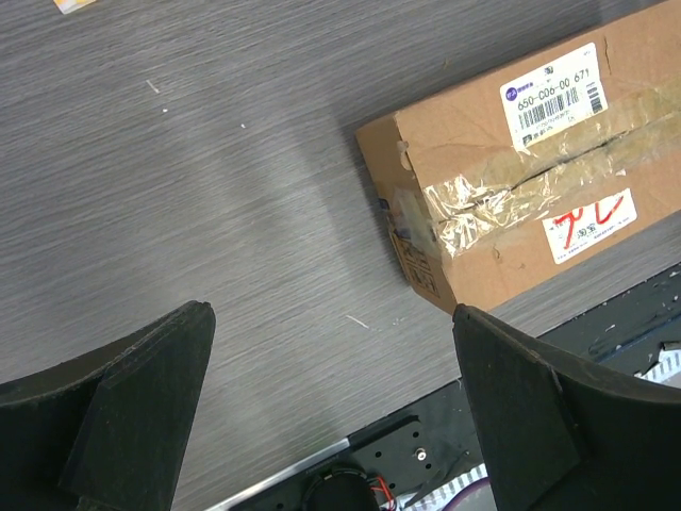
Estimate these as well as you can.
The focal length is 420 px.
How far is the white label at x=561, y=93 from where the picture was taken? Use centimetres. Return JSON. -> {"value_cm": 27.2}
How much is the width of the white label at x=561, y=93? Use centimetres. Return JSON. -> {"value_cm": 4.4}
